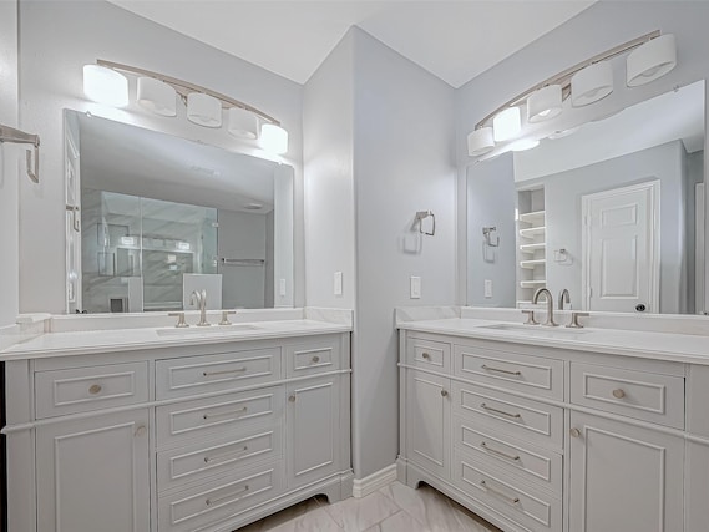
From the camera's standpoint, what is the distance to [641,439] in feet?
3.61

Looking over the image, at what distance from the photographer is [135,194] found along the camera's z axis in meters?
1.86

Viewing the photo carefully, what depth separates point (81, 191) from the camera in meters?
1.71

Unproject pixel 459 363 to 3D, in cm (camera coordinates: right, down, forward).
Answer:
(52, 48, 170)

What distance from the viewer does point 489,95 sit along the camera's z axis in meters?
2.26

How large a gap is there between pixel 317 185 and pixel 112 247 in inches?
46.3

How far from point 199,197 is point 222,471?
1449 millimetres

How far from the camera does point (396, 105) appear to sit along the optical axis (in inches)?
83.8

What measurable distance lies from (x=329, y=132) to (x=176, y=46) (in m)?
0.96

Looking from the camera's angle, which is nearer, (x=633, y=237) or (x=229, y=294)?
(x=633, y=237)

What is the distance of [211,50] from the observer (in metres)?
2.08

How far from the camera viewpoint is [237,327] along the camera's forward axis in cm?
196

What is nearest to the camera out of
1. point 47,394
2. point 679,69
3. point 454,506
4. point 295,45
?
point 47,394

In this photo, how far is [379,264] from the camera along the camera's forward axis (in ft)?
6.60

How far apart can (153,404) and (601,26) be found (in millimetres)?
2686

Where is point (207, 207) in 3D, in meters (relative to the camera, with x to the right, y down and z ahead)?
(-0.88, -0.35, 2.08)

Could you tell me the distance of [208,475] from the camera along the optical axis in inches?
57.9

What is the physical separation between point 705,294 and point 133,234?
263cm

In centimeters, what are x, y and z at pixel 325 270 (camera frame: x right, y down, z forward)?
(-18, 3, 216)

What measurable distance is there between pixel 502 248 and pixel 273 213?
1509 millimetres

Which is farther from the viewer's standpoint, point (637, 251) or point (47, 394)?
point (637, 251)

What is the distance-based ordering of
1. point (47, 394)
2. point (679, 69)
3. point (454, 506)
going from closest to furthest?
point (47, 394) < point (679, 69) < point (454, 506)

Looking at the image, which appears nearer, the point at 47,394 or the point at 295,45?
the point at 47,394
